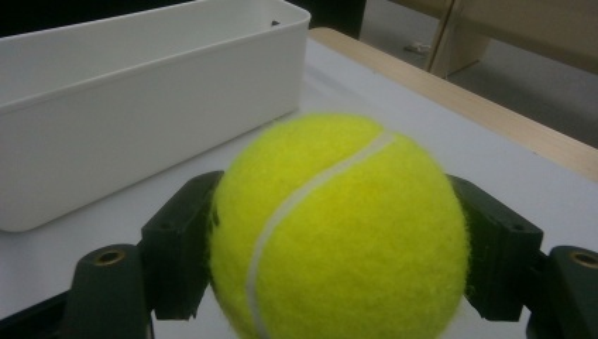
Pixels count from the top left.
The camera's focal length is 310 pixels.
Q1. Depth reading at the ball at 337,226?
A1. 5.0 cm

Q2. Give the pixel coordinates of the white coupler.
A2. The camera can't see the white coupler from here.

Q3. how far the spot at pixel 509,310 from the spot at pixel 320,103
A3. 28.9 cm

